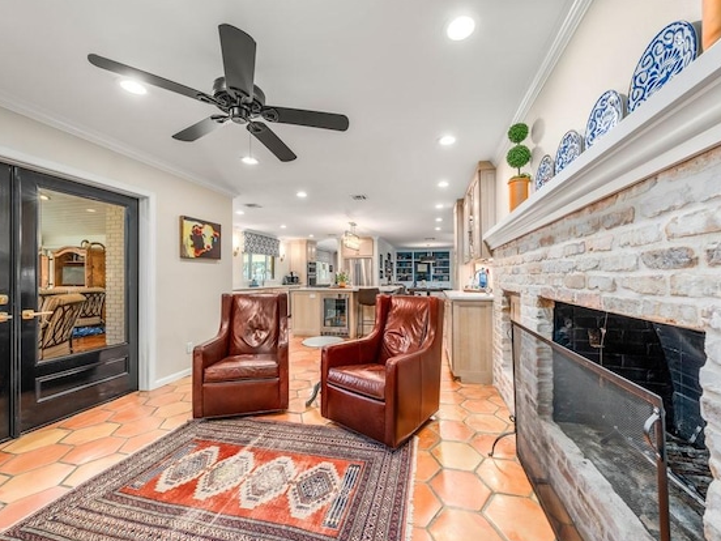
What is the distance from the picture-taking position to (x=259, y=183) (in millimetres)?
4010

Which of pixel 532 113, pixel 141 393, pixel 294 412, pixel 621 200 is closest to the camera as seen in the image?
pixel 621 200

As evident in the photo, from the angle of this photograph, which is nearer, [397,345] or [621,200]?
[621,200]

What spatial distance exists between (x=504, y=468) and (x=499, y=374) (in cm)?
118

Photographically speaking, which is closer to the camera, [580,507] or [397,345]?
[580,507]

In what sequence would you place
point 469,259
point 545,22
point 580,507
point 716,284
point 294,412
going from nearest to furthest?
point 716,284 → point 580,507 → point 545,22 → point 294,412 → point 469,259

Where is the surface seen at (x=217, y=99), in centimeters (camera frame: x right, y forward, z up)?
(-77, 165, 92)

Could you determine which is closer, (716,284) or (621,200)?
(716,284)

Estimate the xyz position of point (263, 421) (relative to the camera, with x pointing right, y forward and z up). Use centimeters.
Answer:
(-76, 238, -119)

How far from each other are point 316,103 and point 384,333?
1877 millimetres

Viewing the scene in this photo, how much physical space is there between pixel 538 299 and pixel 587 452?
824 mm

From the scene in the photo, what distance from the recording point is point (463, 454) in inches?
75.5

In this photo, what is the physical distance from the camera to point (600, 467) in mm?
1247

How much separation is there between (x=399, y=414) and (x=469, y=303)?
166 cm

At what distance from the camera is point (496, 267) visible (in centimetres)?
289

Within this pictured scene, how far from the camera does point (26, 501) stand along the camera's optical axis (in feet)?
5.29

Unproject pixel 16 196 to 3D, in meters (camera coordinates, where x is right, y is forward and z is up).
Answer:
(-2.50, 2.27, 0.54)

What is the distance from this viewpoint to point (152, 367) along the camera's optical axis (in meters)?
3.15

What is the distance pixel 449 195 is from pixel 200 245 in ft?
11.5

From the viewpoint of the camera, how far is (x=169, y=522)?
56.0 inches

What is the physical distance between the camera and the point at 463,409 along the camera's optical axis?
2.55 m

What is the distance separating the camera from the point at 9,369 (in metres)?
2.26

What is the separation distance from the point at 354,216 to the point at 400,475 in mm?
4917
